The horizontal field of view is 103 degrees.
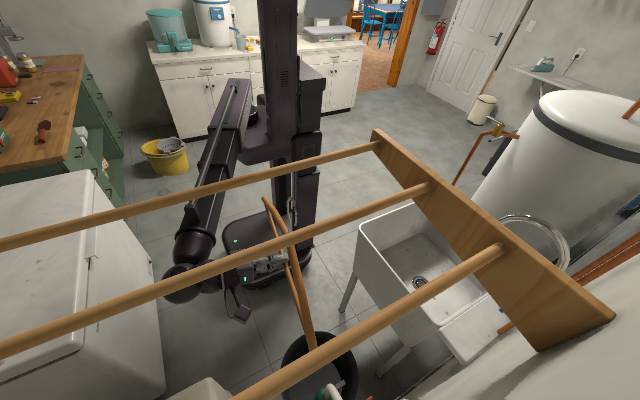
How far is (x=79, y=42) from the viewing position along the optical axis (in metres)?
2.370

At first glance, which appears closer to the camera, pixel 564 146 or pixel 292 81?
pixel 292 81

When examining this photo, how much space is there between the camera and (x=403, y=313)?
0.301 metres

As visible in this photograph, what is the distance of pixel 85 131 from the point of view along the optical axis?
214.1 cm

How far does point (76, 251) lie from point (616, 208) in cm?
221.6

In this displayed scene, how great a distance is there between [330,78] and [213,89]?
55.10 inches

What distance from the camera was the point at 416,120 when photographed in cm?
376.0

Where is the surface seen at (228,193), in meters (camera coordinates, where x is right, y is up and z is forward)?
(-0.860, 0.061, 2.422)

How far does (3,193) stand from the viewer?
1131 mm

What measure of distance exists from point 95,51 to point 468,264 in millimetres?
3494

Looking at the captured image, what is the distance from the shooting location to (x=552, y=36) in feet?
9.871

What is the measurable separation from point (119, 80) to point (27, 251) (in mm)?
2475

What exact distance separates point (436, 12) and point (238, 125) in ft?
14.723

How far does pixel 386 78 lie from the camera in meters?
4.882

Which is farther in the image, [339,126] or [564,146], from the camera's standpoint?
[339,126]

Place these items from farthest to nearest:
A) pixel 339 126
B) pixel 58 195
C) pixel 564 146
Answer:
pixel 339 126 > pixel 58 195 > pixel 564 146

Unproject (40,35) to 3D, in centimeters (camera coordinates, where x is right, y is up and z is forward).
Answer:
(-241.8, 142.3, 223.0)

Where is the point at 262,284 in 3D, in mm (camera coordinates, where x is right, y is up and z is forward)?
(-381, -560, 1708)

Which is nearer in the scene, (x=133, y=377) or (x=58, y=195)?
(x=133, y=377)

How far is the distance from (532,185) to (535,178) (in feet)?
0.119

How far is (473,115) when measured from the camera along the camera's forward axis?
12.260 ft

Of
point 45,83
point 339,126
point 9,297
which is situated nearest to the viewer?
point 9,297

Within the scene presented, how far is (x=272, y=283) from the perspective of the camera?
1.791m
